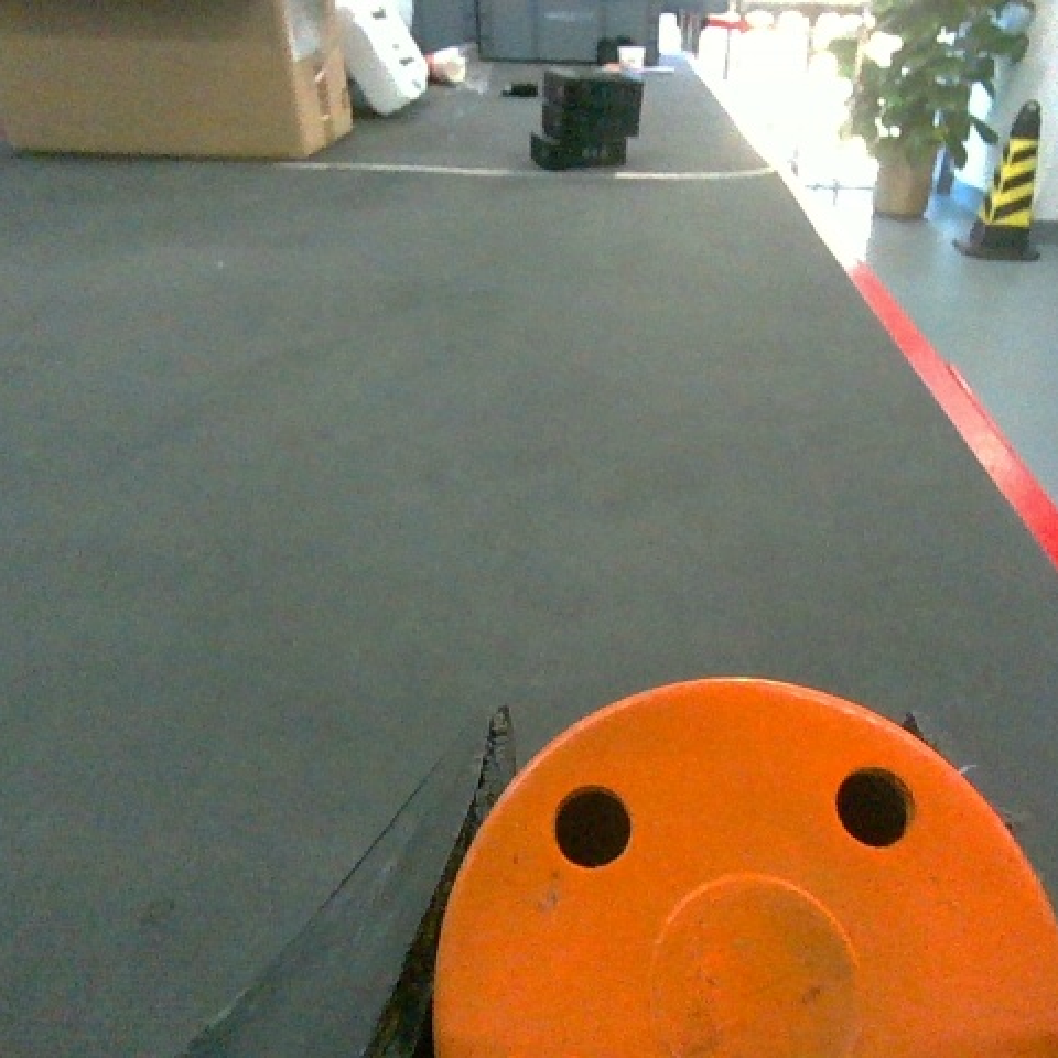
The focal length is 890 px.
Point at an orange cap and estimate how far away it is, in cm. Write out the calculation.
Position in the image: (752, 884)
Opposite edges: (459, 868), (1032, 868)
Apparent size = 1032 − 459 = 573 px
Real size ≈ 4.3 cm
Distance = focal length × real size ÷ apparent size = 890 × 4.3 ÷ 573 = 6.7 cm
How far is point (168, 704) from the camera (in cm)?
38.1
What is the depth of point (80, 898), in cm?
30.3
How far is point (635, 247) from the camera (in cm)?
101.2
